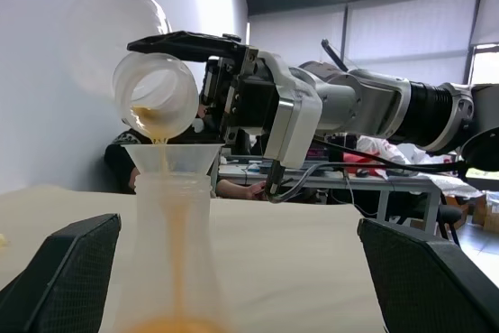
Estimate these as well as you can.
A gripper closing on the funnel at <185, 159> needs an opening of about 15 millimeters.
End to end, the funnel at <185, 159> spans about 47 millimeters.
